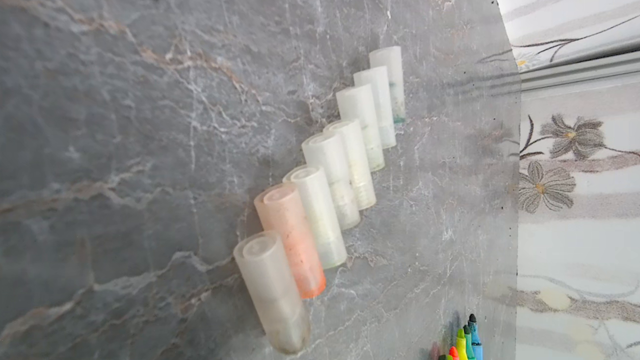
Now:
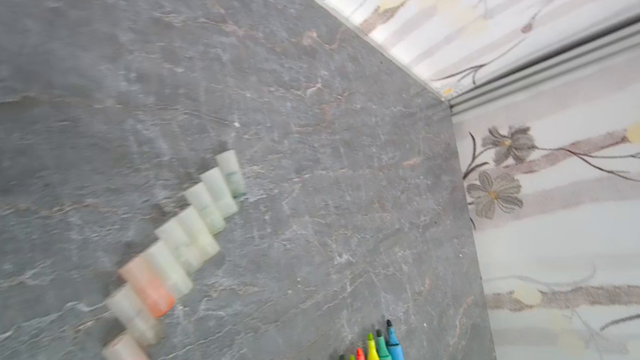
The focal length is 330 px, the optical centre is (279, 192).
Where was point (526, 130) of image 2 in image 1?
[597, 125]
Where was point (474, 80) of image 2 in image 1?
[554, 56]
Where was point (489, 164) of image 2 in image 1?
[544, 154]
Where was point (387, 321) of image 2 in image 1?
[471, 316]
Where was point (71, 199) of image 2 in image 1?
[193, 46]
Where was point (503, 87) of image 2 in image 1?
[584, 71]
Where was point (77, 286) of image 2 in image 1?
[190, 222]
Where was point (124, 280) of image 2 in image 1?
[254, 223]
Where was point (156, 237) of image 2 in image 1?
[298, 159]
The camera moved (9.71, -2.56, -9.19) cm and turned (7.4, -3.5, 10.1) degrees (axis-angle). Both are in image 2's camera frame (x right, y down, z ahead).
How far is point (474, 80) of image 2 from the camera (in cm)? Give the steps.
Same point in image 1: (554, 56)
Lens distortion: small, but non-square pixels can throw off triangulation
Estimated depth ≈ 73.2 cm
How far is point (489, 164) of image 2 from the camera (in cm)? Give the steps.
Same point in image 1: (544, 154)
Lens distortion: small
With the camera's turn undone = (544, 154) rotated by (-7.4, 3.5, -10.1) degrees = (567, 146)
Parallax in x = 567 - 489 = 78 px
Pixels from centre = 567 - 279 = 288 px
Depth = (focal length × move right - pixels from centre × move ahead) / parallax = (330 × 9.71 - 288 × (-9.19)) / 78 = (3204.3 - (-2646.72)) / 78 = 5851.02 / 78 = 75.0 cm
